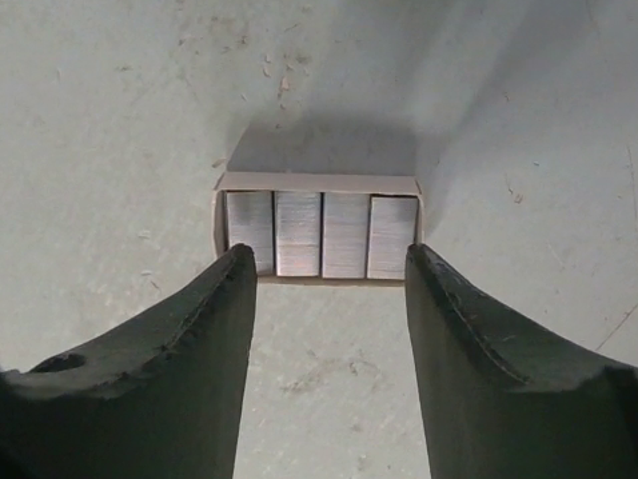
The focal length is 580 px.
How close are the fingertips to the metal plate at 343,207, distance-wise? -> about 0.6 in
